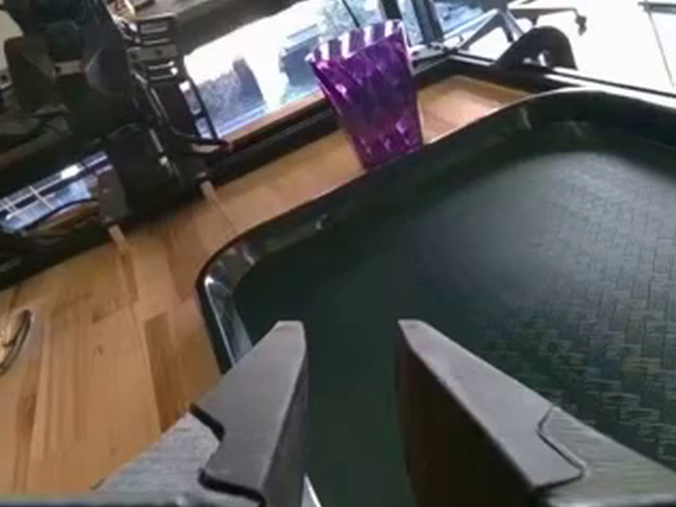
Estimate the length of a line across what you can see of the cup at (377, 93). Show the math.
True size ~ 6.9 cm
Edges: (337, 111), (411, 78)
Size in the image = sqrt((411 - 337)**2 + (111 - 78)**2) = 81 px
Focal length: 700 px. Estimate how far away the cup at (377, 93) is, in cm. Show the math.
Depth = focal length * true size / size in the image = 700 * 6.9 / 81 = 59.6 cm
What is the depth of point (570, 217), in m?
0.446
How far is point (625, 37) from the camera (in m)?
2.975
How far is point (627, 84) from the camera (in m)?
0.543
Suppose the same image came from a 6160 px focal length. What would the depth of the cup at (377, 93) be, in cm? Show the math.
Depth = focal length * true size / size in the image = 6160 * 6.9 / 81 = 524.7 cm
